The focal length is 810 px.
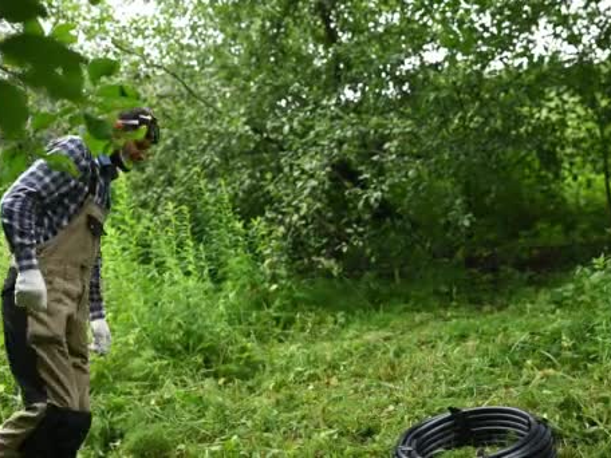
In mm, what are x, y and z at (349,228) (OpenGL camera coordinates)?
(326, 5, -6032)

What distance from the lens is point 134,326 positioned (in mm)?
4803

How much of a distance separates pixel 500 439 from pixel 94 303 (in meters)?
1.83

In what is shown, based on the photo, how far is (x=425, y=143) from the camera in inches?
223

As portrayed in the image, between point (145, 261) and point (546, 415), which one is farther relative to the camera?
point (145, 261)

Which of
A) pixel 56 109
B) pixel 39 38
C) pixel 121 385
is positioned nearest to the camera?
pixel 39 38

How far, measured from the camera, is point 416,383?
13.9 ft

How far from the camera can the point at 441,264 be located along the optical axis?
640 cm

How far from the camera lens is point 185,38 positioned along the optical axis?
22.0ft

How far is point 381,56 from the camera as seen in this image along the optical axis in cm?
575

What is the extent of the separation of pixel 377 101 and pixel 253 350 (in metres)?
2.10

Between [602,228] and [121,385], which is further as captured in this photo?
[602,228]

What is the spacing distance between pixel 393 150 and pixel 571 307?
1558 millimetres

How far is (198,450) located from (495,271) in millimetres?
3635

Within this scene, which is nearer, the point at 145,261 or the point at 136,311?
the point at 136,311

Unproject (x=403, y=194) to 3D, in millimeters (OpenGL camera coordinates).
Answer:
(743, 258, -6091)

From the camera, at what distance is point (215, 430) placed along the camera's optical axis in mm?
3909

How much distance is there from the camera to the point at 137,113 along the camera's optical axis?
3017mm

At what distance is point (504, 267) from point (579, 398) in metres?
2.89

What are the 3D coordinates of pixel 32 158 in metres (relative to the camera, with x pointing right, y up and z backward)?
(-0.46, 0.12, -1.36)

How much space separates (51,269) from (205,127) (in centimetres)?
362

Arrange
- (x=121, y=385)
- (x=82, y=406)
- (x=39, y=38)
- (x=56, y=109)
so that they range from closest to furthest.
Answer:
(x=39, y=38) → (x=56, y=109) → (x=82, y=406) → (x=121, y=385)

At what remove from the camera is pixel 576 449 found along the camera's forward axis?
10.8ft
